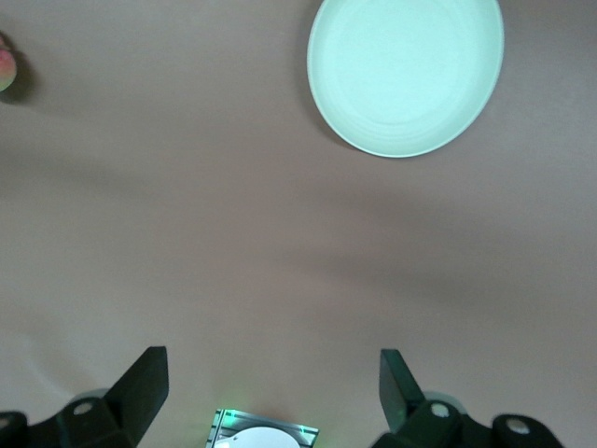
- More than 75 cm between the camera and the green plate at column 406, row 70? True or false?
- False
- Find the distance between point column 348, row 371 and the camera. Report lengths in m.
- 0.616 m
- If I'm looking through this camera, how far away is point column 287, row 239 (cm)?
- 52.5 cm
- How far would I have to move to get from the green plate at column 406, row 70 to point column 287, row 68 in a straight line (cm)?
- 14.5 cm
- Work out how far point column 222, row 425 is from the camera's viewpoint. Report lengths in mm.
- 665 mm
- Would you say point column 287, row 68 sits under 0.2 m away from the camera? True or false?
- False
